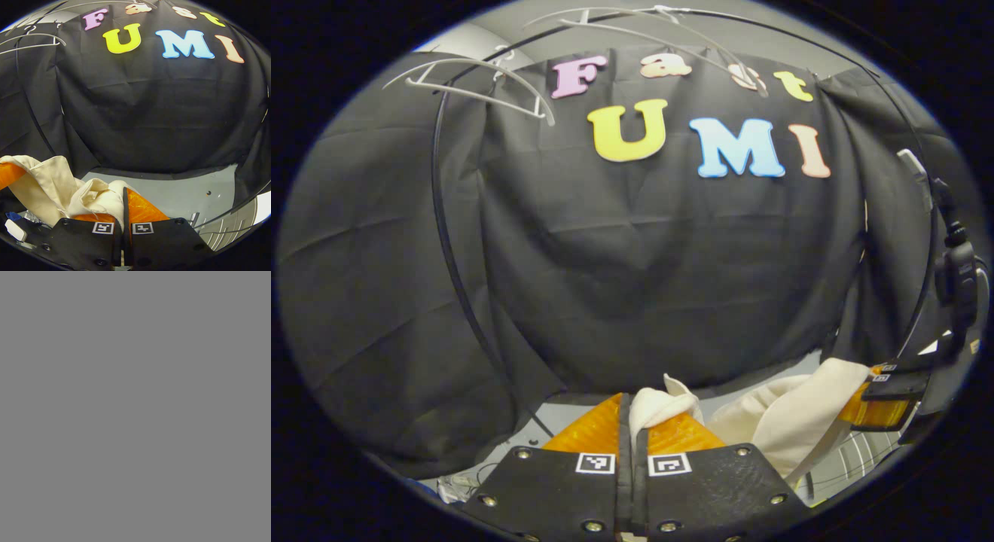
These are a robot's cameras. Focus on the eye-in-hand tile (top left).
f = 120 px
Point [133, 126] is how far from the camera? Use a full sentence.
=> Judging by eye, point [133, 126] is 768 mm from the camera.
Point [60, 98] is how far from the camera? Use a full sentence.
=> Judging by eye, point [60, 98] is 797 mm from the camera.
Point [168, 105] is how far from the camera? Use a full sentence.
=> Judging by eye, point [168, 105] is 670 mm from the camera.
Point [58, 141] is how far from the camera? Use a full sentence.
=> Judging by eye, point [58, 141] is 861 mm from the camera.
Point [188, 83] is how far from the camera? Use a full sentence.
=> Judging by eye, point [188, 83] is 587 mm from the camera.
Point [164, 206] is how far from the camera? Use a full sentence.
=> Judging by eye, point [164, 206] is 647 mm from the camera.
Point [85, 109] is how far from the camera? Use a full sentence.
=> The estimated depth of point [85, 109] from the camera is 785 mm.
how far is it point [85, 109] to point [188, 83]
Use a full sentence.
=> A string stretched from point [85, 109] to point [188, 83] would measure 705 mm.
